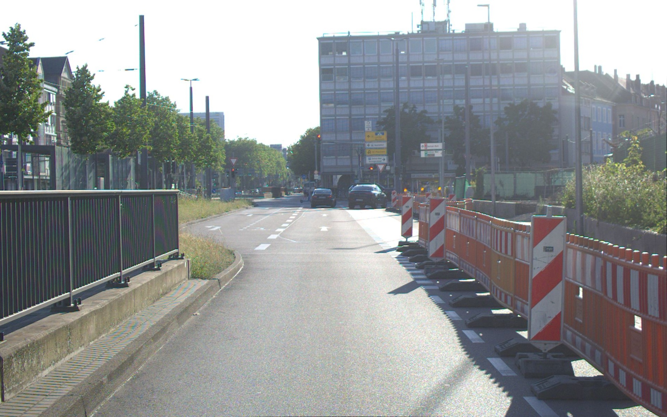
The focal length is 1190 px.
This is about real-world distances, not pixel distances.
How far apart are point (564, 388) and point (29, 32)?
2617 centimetres

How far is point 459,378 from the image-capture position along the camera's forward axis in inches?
380

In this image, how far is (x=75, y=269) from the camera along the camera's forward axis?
10066 mm

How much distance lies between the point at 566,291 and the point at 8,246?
14.7ft

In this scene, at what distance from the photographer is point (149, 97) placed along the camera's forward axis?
52.1 metres

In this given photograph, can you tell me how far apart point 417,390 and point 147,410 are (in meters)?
2.15

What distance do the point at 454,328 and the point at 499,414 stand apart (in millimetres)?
4816

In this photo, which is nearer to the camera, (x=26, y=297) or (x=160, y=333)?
(x=26, y=297)

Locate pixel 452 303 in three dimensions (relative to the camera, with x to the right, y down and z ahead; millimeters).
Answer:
(1594, 1294, 15622)

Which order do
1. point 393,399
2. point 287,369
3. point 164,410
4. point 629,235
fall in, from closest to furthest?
1. point 164,410
2. point 393,399
3. point 287,369
4. point 629,235

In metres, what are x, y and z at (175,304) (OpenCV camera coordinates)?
(-1.80, 1.16, 13.78)

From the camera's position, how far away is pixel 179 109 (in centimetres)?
6240

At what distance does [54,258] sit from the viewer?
372 inches

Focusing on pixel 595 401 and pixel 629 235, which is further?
pixel 629 235

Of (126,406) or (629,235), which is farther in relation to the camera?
(629,235)

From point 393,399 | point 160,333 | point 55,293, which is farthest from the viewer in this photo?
point 160,333

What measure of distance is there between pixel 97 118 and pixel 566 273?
33.8 metres

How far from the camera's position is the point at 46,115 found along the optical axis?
32362 mm

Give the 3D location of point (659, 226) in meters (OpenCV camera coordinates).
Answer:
(5.48, 0.37, 19.86)

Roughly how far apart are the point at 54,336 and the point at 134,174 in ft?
163

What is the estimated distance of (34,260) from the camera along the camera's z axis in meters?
8.80

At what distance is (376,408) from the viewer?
27.4ft

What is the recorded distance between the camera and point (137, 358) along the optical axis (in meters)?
9.66
